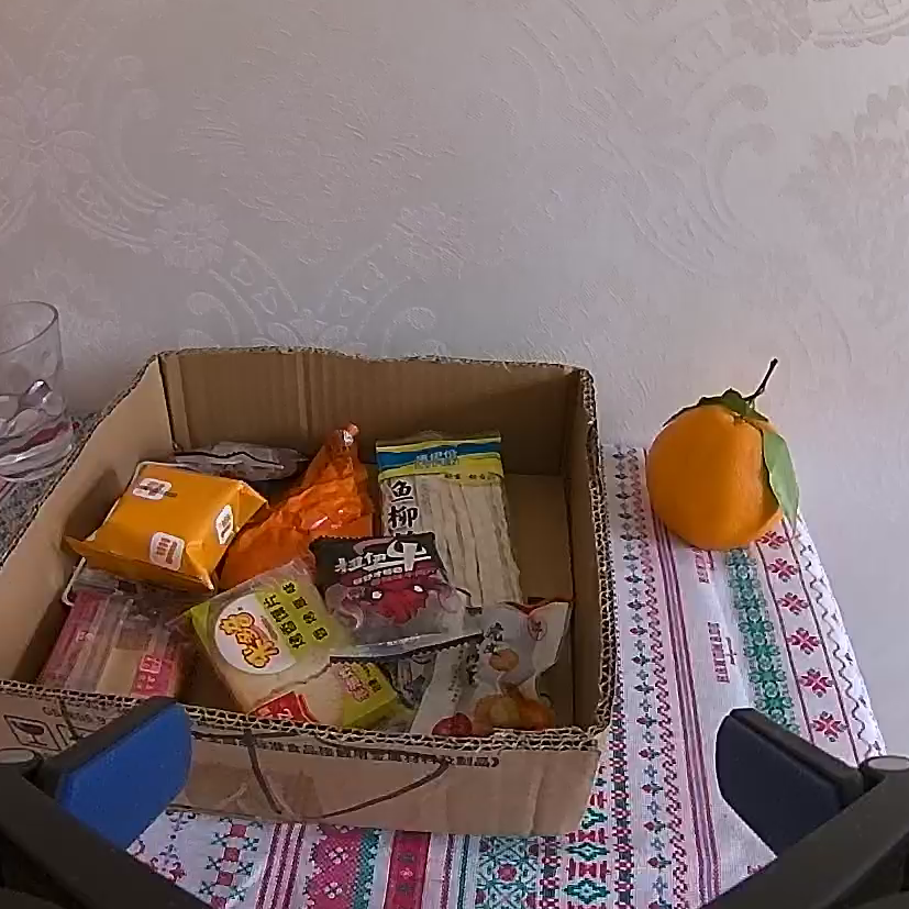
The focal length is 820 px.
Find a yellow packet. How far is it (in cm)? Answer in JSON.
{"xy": [175, 522], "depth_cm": 34.7}
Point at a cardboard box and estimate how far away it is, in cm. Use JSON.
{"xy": [285, 771], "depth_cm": 26.8}
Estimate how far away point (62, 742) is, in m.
0.274
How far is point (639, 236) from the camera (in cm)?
43.9
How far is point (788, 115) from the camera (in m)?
0.385
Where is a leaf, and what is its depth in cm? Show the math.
Location: (779, 467)
Edge pixels: (769, 431), (793, 522)
Apparent size = √((793 − 769)² + (522 − 431)²) = 94 px
Real size ≈ 5.1 cm
Depth = focal length × real size / apparent size = 820 × 5.1 / 94 = 44.5 cm
